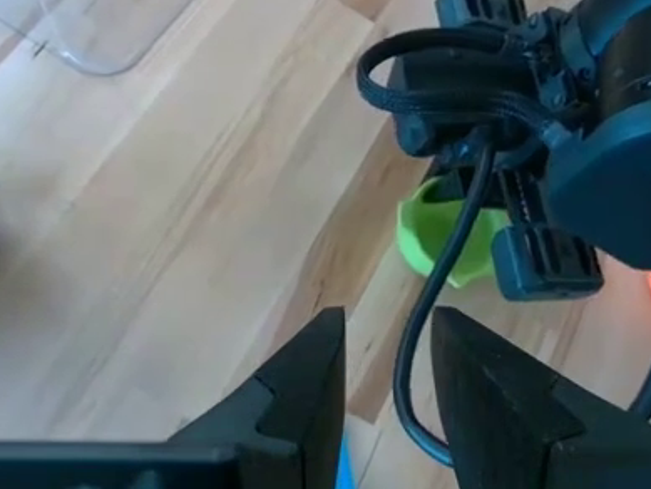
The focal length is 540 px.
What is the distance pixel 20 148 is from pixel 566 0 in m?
0.425

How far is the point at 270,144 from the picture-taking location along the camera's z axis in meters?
0.360

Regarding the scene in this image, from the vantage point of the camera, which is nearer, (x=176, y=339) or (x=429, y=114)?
(x=429, y=114)

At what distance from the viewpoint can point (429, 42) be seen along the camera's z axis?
0.751 feet

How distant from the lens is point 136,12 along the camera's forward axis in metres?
0.365

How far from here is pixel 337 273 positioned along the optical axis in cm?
34.7

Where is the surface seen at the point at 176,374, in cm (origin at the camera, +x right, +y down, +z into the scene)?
(-8.5, 7.4, 31.5)

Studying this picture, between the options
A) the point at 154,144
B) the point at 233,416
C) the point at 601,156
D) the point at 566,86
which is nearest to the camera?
the point at 233,416

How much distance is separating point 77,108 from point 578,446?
0.355m

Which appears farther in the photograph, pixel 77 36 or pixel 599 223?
pixel 77 36

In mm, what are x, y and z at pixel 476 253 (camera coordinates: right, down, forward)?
(93, 6, 330)

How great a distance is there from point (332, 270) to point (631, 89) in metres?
0.220

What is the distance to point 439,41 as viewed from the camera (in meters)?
0.230

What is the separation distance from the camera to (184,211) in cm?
33.9

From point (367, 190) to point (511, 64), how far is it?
0.484ft

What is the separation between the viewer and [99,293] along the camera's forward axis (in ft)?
1.044

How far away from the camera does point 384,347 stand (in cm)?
34.1

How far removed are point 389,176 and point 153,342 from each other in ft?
0.604

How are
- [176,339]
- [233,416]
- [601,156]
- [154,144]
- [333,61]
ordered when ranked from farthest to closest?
[333,61], [154,144], [176,339], [601,156], [233,416]

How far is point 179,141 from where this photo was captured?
0.350 m

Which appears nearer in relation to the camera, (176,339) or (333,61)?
(176,339)

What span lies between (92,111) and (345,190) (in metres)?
0.167

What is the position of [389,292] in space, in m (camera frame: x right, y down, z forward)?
(0.041, 0.031, 0.350)
